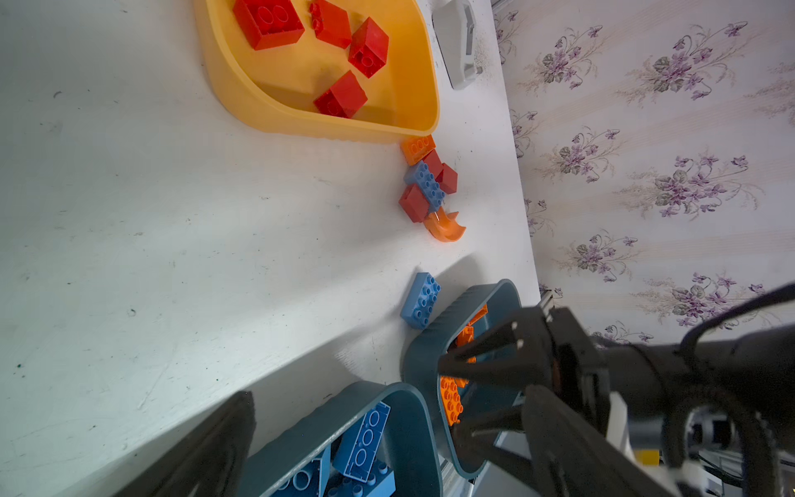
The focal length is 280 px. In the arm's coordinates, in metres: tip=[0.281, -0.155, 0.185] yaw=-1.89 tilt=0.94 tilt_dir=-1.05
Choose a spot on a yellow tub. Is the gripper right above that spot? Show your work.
Yellow tub: pixel (271, 76)
Spot straight below the gripper: (239, 345)
Error right in the image ≈ 0.004 m
Error up in the image ≈ 0.224 m
Image right, in the arm's axes = (cos(yaw), sin(yaw)) = (cos(-1.89), sin(-1.89)) = (-0.314, -0.949)
Image up, in the arm's axes = (-sin(yaw), cos(yaw)) = (0.949, -0.314)
Move = error right × image right + error up × image up = 0.004 × (-0.314, -0.949) + 0.224 × (0.949, -0.314) = (0.211, -0.074) m
Goal = tip + move = (0.281, -0.155) + (0.211, -0.074) = (0.492, -0.229) m
Distance to move = √(0.211² + (-0.074)²) = 0.224 m
Lined up (within 0.02 m)? 0.224 ≥ 0.02, so no
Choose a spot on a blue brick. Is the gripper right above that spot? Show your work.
Blue brick: pixel (417, 307)
Spot straight below the gripper: (239, 345)
Error right in the image ≈ 0.199 m
Error up in the image ≈ 0.024 m
Image right, in the arm's axes = (cos(yaw), sin(yaw)) = (cos(-1.89), sin(-1.89)) = (-0.314, -0.949)
Image up, in the arm's axes = (-sin(yaw), cos(yaw)) = (0.949, -0.314)
Move = error right × image right + error up × image up = 0.199 × (-0.314, -0.949) + 0.024 × (0.949, -0.314) = (-0.040, -0.196) m
Goal = tip + move = (0.281, -0.155) + (-0.040, -0.196) = (0.241, -0.351) m
Distance to move = √((-0.040)² + (-0.196)²) = 0.200 m
Lined up (within 0.02 m)? 0.200 ≥ 0.02, so no
